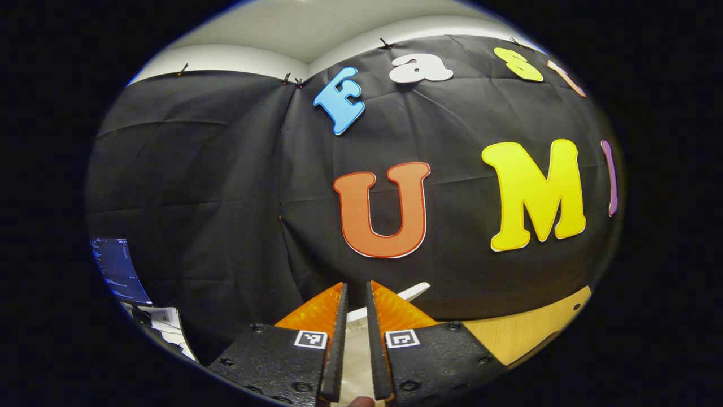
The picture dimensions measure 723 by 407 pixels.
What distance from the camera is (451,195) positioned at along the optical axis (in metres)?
0.408

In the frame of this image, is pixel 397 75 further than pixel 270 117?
No

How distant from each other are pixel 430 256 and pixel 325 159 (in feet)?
1.604

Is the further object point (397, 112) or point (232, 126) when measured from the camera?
point (232, 126)

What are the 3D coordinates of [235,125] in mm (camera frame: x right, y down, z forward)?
(-533, -398, 552)

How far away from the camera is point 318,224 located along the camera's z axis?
0.609 metres

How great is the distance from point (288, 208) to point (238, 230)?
233mm

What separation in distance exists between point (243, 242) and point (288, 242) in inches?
7.37

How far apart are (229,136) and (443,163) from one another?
0.793m

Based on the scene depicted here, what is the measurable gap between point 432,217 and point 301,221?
451 mm

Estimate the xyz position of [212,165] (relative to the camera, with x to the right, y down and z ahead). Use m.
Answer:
(-0.580, -0.187, 0.512)

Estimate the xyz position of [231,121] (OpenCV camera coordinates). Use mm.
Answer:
(-550, -419, 537)

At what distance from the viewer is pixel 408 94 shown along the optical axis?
0.451 meters

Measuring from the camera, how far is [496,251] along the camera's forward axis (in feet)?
1.133

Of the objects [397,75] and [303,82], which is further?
[303,82]

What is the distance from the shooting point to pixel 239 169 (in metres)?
0.583

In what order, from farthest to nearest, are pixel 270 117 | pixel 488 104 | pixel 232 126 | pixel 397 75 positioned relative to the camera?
1. pixel 270 117
2. pixel 232 126
3. pixel 397 75
4. pixel 488 104

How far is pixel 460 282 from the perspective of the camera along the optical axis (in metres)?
0.396

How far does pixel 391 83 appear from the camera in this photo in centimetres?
47.6

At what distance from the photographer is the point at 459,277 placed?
1.304 ft

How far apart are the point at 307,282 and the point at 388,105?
804 mm

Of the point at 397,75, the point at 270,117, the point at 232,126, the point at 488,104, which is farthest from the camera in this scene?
the point at 270,117

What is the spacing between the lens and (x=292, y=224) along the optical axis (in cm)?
66.0
